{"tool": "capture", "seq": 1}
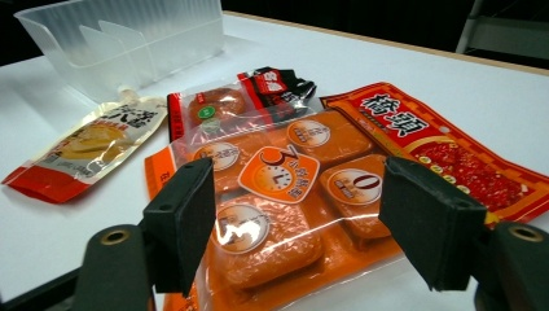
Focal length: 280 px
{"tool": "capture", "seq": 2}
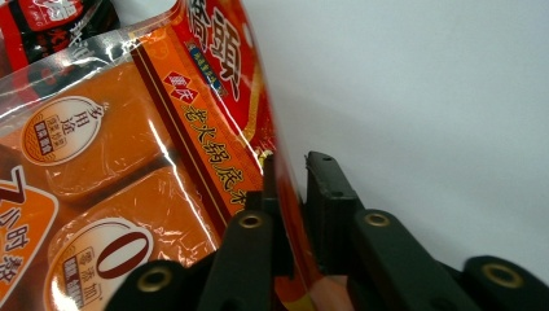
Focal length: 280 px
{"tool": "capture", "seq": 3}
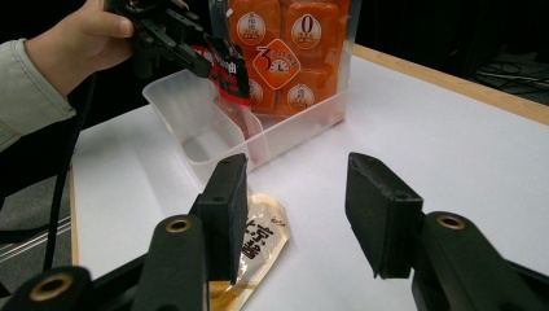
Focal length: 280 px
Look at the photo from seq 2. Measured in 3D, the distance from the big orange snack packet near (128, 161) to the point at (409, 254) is 10cm.
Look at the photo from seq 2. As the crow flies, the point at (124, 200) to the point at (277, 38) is 12cm.
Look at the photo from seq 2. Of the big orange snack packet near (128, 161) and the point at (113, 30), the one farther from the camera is the point at (113, 30).
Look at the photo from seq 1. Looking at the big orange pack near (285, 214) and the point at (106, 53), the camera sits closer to the big orange pack near (285, 214).
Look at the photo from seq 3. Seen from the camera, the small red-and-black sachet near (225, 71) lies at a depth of 29cm.
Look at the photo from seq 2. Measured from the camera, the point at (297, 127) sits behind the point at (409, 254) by 8cm.
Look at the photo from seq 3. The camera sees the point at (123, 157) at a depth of 40cm.
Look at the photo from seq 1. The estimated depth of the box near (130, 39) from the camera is 36cm.
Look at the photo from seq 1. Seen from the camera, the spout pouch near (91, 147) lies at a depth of 25cm.
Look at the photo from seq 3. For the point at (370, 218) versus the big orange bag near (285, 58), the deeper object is the big orange bag near (285, 58).
